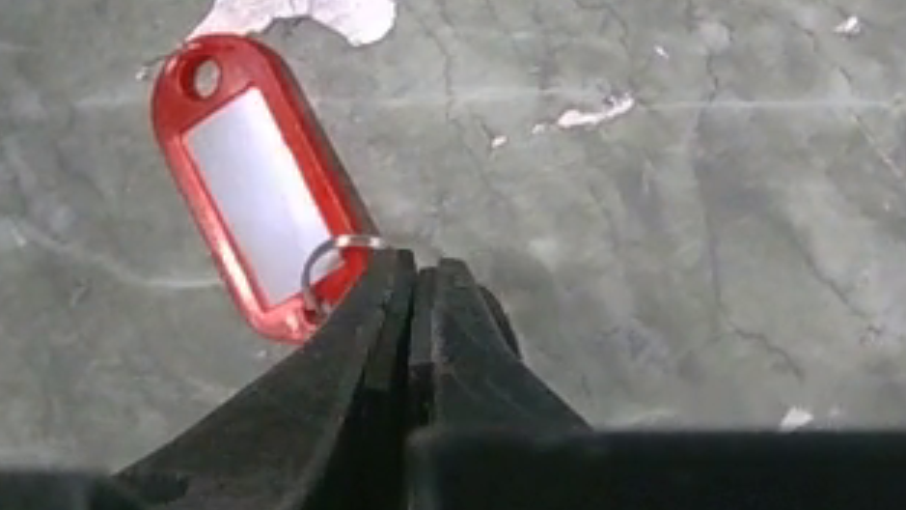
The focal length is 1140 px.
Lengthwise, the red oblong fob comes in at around 1.5 inches.
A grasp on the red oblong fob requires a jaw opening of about 0.9 inches.
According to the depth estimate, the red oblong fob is 6.5 inches from the camera.
